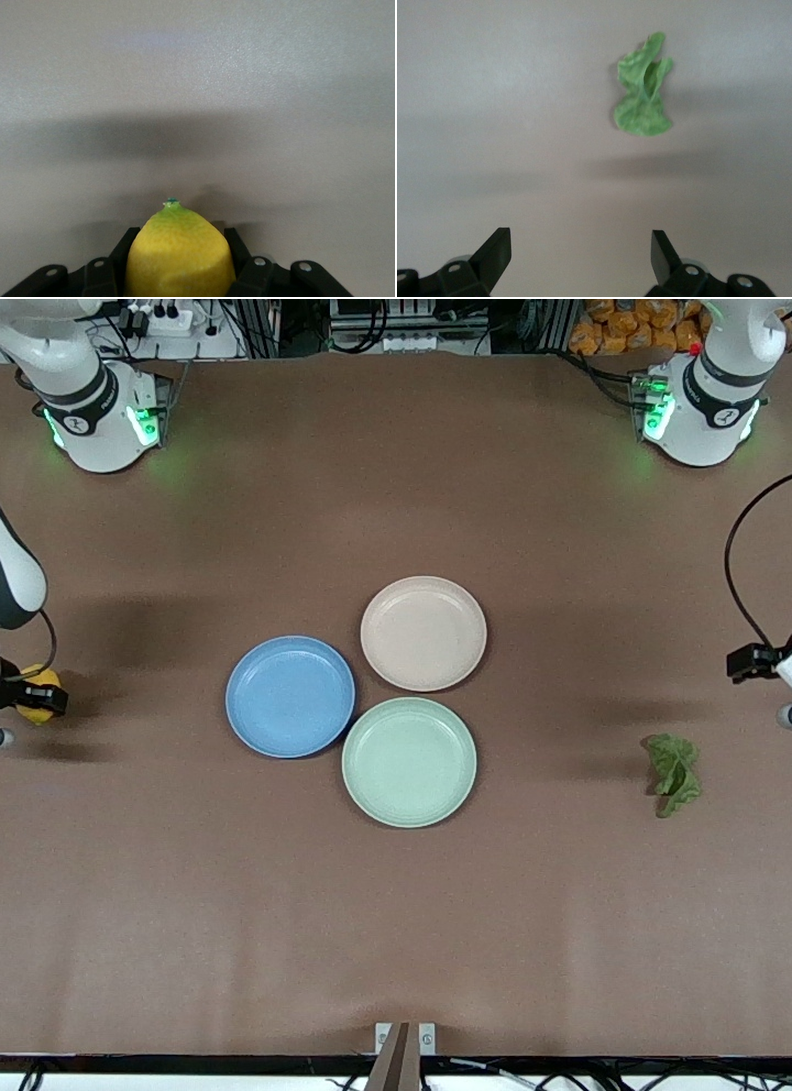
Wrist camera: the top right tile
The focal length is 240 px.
### Verify: the spot at x=759, y=198 has smaller depth from the camera than the lettuce near x=643, y=105.
Options: Yes | No
No

### Kindly provide the distance between the spot at x=405, y=125 and the lettuce near x=643, y=105.
Options: 157 mm | 332 mm | 108 mm | 228 mm
332 mm

### I need the depth offset of the spot at x=428, y=255 relative to the spot at x=405, y=125, please.
Options: 255 mm | 124 mm | 29 mm | 60 mm
60 mm

### depth of the spot at x=436, y=221
Options: 40 mm | 379 mm | 180 mm | 85 mm
379 mm

### How far off is the spot at x=649, y=236 from whoever took this picture?
Options: 374 mm | 225 mm
374 mm

### Checking: how far is the spot at x=563, y=215 from my camera right now?
Options: 368 mm | 561 mm | 242 mm
368 mm

### Depth reading at the spot at x=741, y=187?
Options: 585 mm | 347 mm | 986 mm
347 mm

